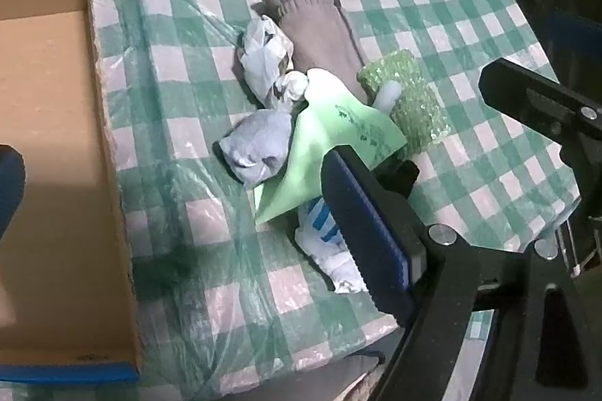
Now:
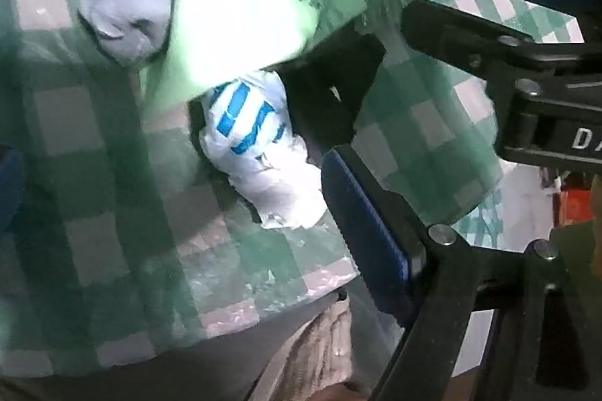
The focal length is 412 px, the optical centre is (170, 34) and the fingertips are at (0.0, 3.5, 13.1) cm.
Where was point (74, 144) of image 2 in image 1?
[211, 238]
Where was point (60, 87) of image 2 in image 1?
[202, 199]
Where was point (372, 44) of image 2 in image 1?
[410, 168]
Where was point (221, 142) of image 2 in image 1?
[313, 235]
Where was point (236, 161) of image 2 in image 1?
[322, 247]
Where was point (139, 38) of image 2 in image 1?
[262, 167]
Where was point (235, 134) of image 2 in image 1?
[324, 229]
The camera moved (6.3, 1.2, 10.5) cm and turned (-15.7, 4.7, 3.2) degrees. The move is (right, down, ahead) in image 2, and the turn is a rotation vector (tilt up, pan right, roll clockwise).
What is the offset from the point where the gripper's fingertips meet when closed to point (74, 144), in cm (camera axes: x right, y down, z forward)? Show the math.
Match in image 1: (211, 238)
Lens distortion: too large to triangulate
Depth by eye ≈ 20.5 cm
Right of the camera ≈ -5.0 cm
Down from the camera ≈ 5.7 cm
Offset = (right, down, depth) - fingertips = (-5.0, 5.7, 20.5) - (0.0, 3.5, 13.1) = (-5.0, 2.2, 7.4) cm
Would closing now pinch that exact spot? no
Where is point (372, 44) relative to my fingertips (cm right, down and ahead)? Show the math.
Match in image 1: (410, 168)
Lens distortion: too large to triangulate
Depth by eye ≈ 24.2 cm
Right of the camera ≈ 13.0 cm
Down from the camera ≈ 0.6 cm
Offset = (right, down, depth) - fingertips = (13.0, 0.6, 24.2) - (0.0, 3.5, 13.1) = (13.0, -2.9, 11.1) cm
Would closing now pinch that exact spot? no
